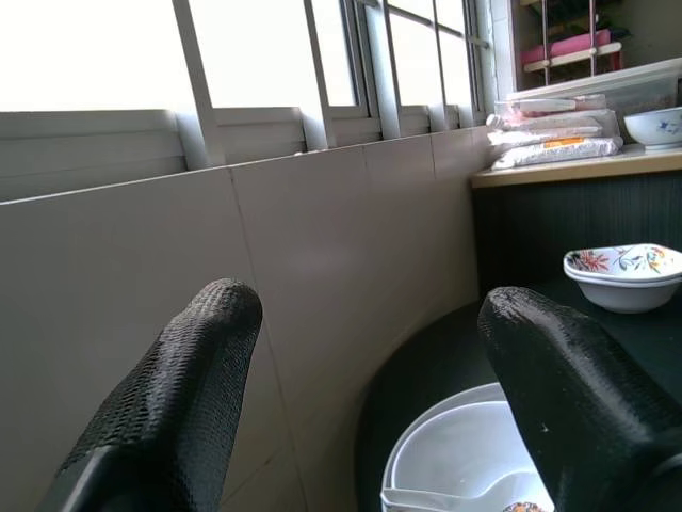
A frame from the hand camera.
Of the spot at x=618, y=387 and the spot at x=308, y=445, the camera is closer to the spot at x=618, y=387.
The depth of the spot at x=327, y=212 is 43.4 cm.
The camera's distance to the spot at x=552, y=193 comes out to 74.8 cm.
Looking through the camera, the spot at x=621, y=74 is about 86.3 cm away.
